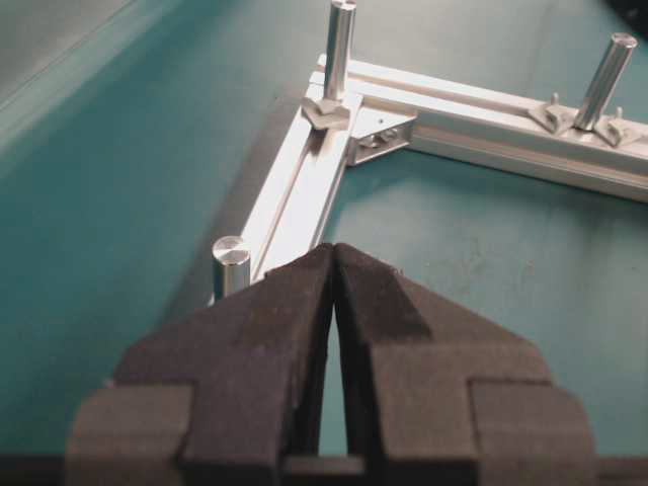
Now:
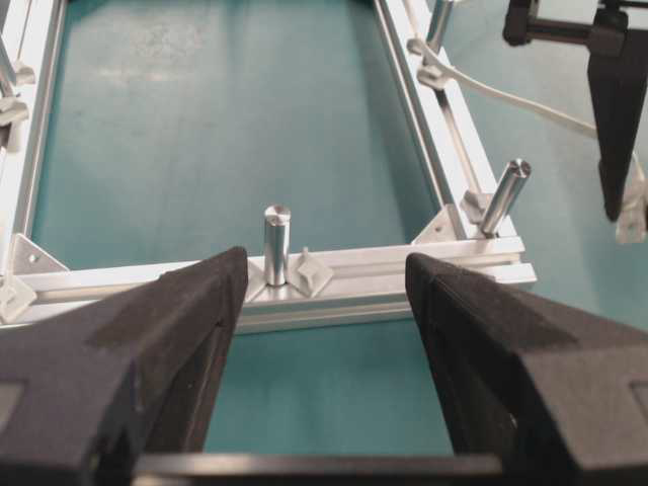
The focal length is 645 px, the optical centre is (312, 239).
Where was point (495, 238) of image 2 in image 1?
out of view
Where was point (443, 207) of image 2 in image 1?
out of view
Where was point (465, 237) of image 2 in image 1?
out of view
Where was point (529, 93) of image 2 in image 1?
out of view
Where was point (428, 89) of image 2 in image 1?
out of view
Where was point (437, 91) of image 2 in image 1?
out of view
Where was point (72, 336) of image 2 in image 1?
on the gripper
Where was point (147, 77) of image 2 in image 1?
hidden
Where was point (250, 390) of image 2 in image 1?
out of view
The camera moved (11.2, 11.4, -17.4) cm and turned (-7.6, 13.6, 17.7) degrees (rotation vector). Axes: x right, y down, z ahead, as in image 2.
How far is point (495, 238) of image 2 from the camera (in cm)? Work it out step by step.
Same point in image 1: out of view, so can't triangulate
Estimated depth ≈ 36.3 cm
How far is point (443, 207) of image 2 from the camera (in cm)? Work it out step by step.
Same point in image 1: out of view, so can't triangulate
Estimated depth ≈ 39.2 cm
